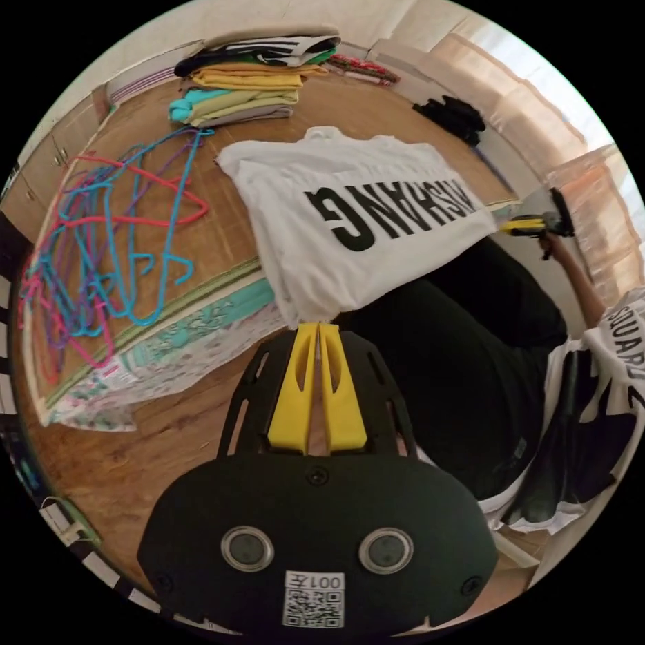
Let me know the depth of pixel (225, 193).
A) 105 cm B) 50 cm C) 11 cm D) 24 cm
D

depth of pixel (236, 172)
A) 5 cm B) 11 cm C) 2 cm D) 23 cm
D

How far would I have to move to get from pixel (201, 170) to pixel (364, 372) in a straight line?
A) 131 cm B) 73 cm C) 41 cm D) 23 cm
C

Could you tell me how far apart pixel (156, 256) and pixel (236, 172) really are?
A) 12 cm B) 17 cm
B

